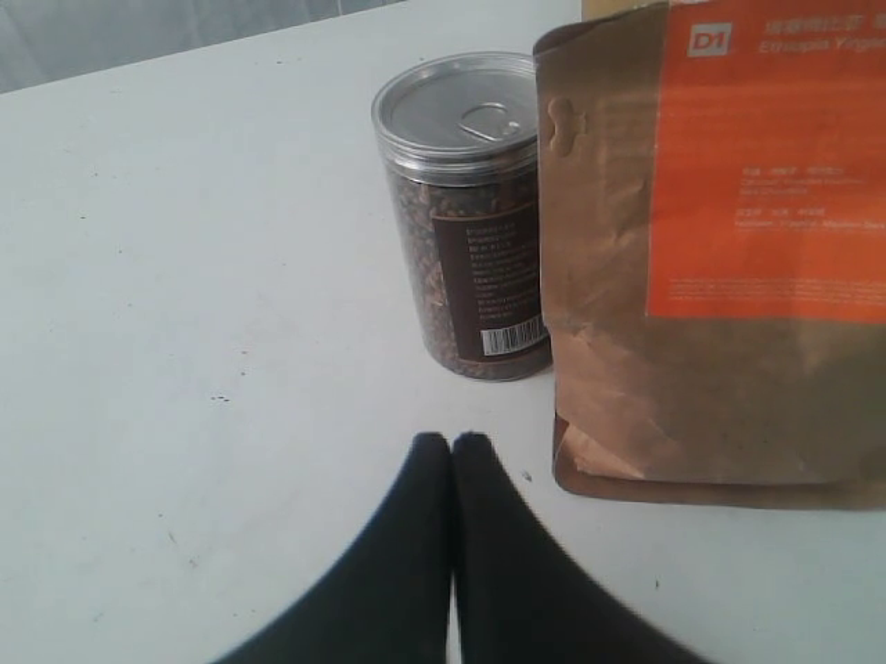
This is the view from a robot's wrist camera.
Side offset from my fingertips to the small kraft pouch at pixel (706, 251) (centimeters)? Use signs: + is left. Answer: -7.2
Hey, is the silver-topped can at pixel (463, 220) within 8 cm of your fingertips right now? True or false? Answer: false
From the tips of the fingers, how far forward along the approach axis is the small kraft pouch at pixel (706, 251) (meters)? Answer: 0.082
